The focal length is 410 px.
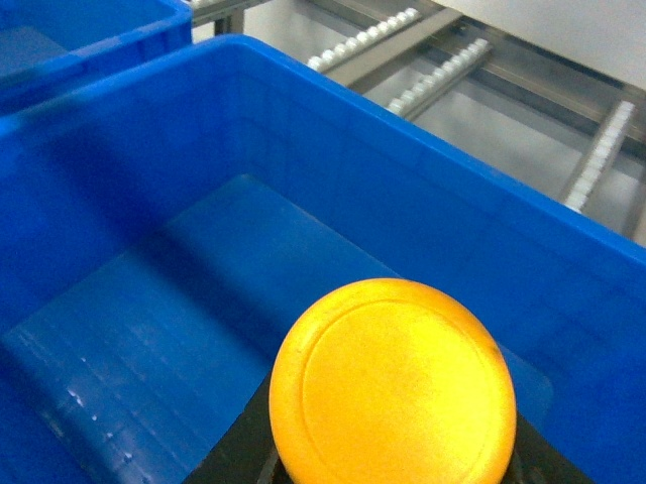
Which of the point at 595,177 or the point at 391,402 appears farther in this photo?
the point at 595,177

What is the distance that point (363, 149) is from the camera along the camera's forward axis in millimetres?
334

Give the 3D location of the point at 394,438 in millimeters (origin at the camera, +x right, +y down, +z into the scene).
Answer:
(10, 29, 62)

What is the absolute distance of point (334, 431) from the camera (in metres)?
0.062

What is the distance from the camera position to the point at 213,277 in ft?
1.300

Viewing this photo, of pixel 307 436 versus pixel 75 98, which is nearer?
pixel 307 436

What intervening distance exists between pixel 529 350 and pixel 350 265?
181mm

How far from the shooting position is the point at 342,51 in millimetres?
732

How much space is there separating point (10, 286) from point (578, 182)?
0.699 metres

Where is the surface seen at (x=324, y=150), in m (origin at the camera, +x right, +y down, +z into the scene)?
(-0.004, -0.093, 0.365)

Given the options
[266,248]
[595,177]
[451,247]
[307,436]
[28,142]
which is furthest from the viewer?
[595,177]

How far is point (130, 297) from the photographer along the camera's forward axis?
372 millimetres

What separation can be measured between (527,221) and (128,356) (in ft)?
1.097

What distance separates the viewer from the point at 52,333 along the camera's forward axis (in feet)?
1.129

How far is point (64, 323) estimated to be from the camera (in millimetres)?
351

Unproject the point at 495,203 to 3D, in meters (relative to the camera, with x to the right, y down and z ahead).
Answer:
(0.119, -0.036, 0.287)

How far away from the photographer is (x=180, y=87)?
0.338 metres

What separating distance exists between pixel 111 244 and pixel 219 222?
0.106 meters

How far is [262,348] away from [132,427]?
117 millimetres

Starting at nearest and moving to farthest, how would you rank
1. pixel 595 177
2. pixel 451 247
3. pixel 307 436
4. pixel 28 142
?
pixel 307 436 → pixel 28 142 → pixel 451 247 → pixel 595 177

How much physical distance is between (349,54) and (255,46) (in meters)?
0.448

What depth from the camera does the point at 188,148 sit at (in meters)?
0.385
